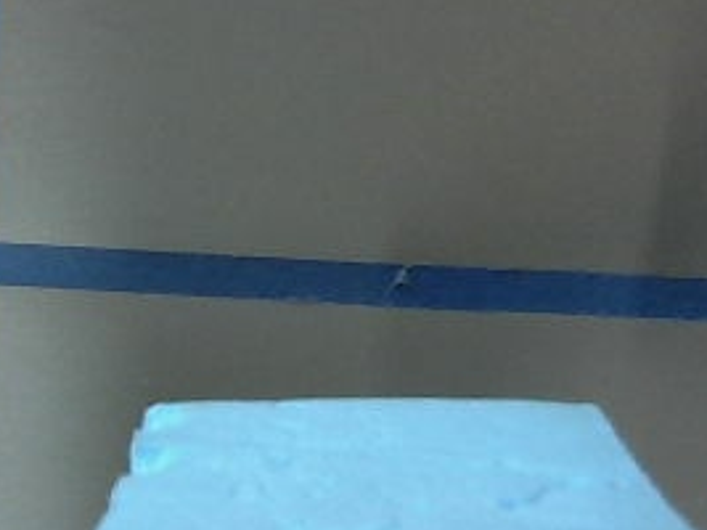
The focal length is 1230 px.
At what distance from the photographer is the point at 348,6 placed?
0.892 ft

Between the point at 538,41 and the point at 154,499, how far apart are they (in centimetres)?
17.5

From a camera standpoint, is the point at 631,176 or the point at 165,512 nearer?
the point at 165,512

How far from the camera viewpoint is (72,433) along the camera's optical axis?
28.3 centimetres

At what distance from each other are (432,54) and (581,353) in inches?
2.98

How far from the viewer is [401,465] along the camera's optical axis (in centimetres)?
13.7

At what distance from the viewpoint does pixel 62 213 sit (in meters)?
0.276

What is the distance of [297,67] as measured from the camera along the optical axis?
0.897 feet

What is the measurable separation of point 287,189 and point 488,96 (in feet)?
0.162

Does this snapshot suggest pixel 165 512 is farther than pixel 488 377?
No

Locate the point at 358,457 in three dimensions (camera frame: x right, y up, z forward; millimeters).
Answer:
(1, -22, 139)

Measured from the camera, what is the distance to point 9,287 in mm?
278

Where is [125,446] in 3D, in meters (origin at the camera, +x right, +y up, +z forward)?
(-0.053, -0.042, 0.283)

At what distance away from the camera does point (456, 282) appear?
0.280 m

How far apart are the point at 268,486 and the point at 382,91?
157 mm

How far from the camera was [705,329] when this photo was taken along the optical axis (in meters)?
0.283

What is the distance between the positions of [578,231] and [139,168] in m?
0.100

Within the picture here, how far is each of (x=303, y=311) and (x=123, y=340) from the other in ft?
0.138

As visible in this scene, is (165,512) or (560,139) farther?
(560,139)

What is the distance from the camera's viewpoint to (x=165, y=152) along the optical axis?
0.275 meters

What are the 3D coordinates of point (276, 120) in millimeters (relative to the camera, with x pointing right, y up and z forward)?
(-17, 32, 275)
